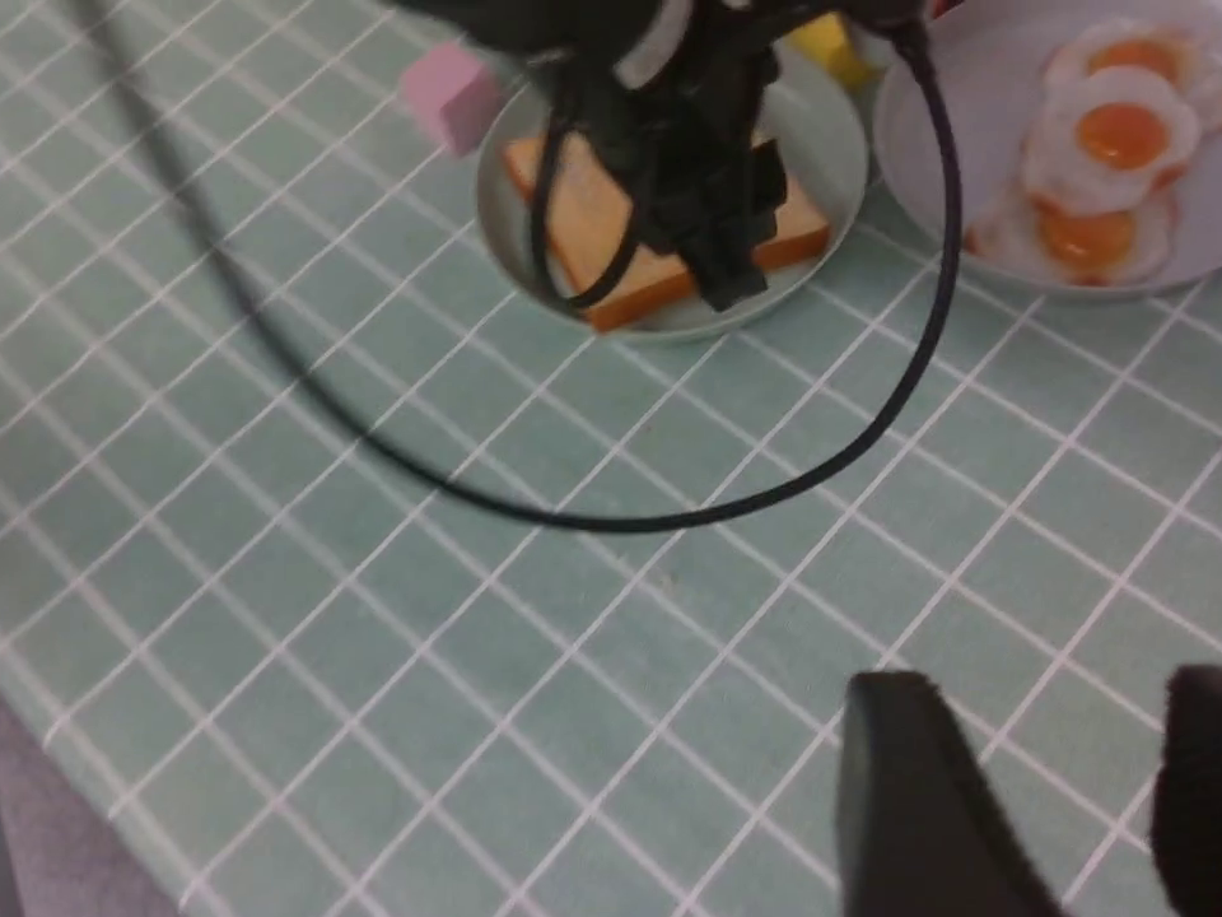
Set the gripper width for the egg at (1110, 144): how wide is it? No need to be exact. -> About 8 cm across.
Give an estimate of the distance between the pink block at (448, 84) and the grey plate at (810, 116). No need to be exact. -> It's about 18 cm.
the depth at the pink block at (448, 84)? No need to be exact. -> About 58 cm from the camera.
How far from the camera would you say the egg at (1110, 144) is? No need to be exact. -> The egg at (1110, 144) sits about 52 cm away.
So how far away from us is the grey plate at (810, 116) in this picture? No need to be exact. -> I'd estimate 57 cm.
